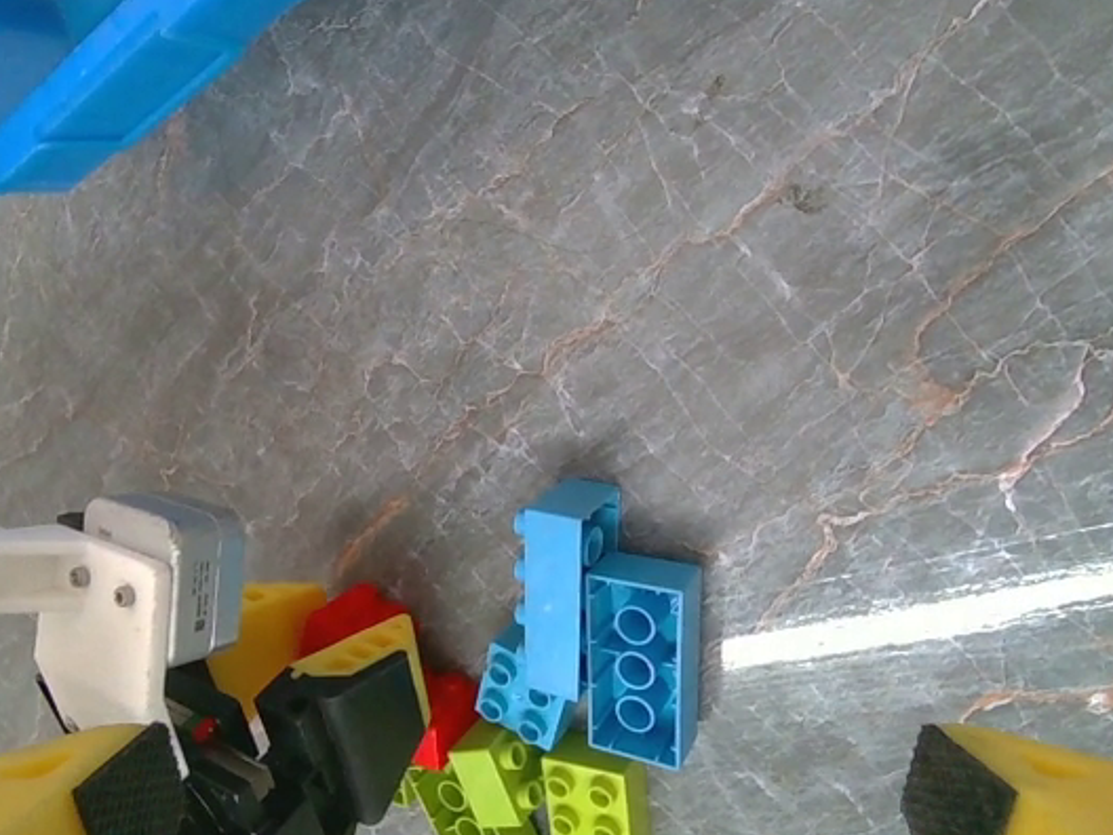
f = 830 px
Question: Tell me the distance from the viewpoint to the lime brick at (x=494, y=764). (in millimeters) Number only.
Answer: 286

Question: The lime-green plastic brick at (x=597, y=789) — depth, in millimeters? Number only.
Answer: 282

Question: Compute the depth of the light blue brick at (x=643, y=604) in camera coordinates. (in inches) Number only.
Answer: 9.9

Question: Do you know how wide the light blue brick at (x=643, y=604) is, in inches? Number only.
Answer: 1.4

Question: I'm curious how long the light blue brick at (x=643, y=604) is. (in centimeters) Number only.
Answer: 6.7

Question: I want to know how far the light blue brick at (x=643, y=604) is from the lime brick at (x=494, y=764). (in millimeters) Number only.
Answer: 85

